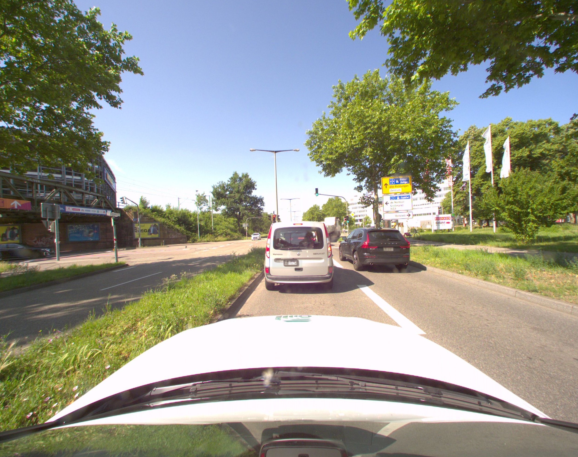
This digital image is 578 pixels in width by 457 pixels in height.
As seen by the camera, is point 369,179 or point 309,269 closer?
point 309,269

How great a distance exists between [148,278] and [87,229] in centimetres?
3714

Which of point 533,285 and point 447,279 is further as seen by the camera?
point 447,279

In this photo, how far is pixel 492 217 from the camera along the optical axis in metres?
16.0

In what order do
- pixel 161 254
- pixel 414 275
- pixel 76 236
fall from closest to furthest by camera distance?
pixel 414 275, pixel 161 254, pixel 76 236

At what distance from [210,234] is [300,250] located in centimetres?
4473

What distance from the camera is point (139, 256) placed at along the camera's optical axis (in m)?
20.6

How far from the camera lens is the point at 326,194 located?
24679 millimetres

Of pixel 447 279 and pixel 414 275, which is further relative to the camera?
pixel 414 275

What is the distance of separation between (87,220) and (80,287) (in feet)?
125

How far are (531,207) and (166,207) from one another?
53.0 metres

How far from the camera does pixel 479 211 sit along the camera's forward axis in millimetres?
16572

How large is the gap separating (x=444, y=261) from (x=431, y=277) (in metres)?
1.87

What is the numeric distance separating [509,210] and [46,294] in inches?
915

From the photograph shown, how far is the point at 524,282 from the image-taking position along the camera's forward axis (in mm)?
5306

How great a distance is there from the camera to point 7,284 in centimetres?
769

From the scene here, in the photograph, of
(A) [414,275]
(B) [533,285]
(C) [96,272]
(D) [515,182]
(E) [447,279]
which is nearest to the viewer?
(B) [533,285]

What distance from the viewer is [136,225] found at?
126 feet

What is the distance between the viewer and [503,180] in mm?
14166

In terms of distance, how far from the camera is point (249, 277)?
6515 mm

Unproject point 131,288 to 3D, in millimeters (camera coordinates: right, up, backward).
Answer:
(-4896, -1832, -6969)

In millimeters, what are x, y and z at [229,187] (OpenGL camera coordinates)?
(-19154, 12777, -71697)

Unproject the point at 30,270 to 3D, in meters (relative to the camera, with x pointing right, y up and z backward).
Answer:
(-9.85, -1.58, -8.59)
